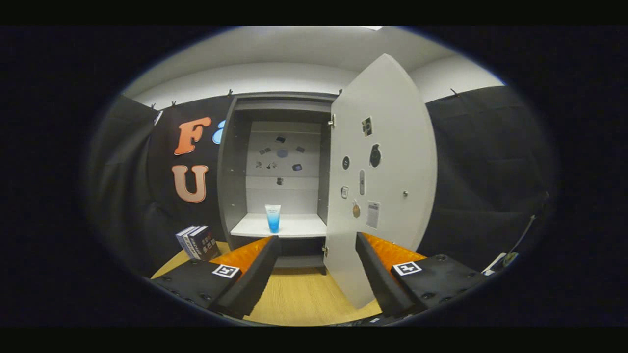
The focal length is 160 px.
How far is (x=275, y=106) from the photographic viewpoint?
56.8 centimetres

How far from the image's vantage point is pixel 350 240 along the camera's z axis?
40.4 centimetres

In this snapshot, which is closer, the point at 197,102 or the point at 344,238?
the point at 344,238

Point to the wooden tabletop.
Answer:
[300,299]

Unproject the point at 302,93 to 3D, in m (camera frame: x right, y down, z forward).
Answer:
(-0.067, -0.436, 0.587)

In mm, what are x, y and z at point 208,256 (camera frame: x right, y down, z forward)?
(-506, 387, 536)

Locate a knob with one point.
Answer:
(405, 193)

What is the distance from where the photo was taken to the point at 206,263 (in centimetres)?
7.2

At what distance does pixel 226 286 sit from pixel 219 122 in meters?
1.071

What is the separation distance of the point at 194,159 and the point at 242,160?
0.442 meters

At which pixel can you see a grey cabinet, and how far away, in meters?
(230, 162), 0.541 meters

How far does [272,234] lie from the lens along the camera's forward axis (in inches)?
20.94

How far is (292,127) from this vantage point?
809mm

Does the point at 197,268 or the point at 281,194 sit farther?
the point at 281,194

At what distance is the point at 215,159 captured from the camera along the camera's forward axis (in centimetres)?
81.5

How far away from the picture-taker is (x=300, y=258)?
0.629 m

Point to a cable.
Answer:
(520,240)

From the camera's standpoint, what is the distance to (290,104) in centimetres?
58.0

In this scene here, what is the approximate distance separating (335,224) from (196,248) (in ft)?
1.956

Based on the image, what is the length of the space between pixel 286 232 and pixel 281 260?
0.571 feet

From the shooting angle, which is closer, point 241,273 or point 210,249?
point 241,273
